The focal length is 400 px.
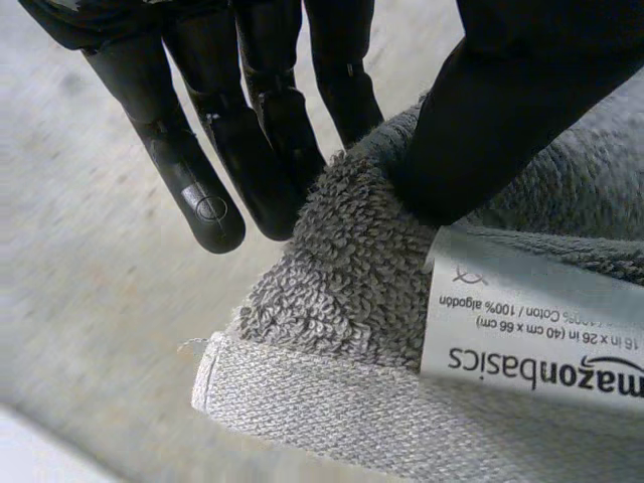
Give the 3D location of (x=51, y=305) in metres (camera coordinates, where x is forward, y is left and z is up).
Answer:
(0.681, 0.471, -0.105)

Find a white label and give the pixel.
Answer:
(543, 322)

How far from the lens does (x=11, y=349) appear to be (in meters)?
0.665

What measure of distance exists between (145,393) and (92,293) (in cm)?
19.9

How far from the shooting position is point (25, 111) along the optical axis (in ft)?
2.422

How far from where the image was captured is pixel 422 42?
0.801 m

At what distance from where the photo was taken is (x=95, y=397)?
65.9 centimetres

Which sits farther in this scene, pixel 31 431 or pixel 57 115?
pixel 57 115

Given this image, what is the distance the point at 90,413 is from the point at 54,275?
24.5 centimetres

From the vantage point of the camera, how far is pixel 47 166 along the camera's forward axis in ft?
2.371

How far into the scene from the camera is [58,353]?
0.668 m

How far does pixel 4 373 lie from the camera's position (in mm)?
658

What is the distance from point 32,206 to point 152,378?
381 mm

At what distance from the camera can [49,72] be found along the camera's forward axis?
753 mm

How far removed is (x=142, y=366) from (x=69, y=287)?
0.191m

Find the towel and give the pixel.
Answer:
[343, 292]

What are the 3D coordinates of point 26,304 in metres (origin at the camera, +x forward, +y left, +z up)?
(0.679, 0.514, -0.103)
